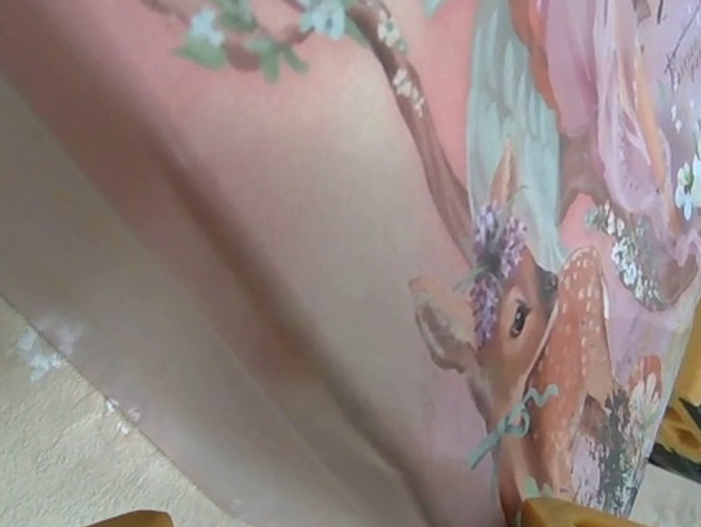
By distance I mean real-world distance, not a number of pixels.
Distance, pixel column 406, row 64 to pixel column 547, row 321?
4.7 cm
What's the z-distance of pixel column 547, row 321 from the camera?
9.8 cm
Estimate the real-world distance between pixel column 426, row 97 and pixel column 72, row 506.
10.9 cm
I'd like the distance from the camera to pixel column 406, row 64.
7.1 cm
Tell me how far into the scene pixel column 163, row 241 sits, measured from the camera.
6.1 cm
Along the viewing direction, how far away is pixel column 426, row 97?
7.3 cm
